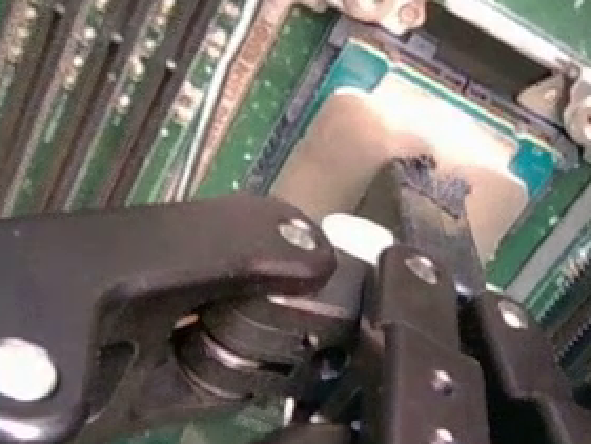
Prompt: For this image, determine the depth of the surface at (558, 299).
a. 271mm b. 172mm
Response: b. 172mm

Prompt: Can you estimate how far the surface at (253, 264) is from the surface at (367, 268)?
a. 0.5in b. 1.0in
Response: b. 1.0in

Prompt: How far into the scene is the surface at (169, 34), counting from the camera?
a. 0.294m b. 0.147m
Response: b. 0.147m

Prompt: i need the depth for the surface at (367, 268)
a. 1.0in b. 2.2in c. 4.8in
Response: c. 4.8in

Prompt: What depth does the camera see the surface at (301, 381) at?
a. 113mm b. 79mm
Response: a. 113mm

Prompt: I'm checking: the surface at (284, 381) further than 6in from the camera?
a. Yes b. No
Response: b. No

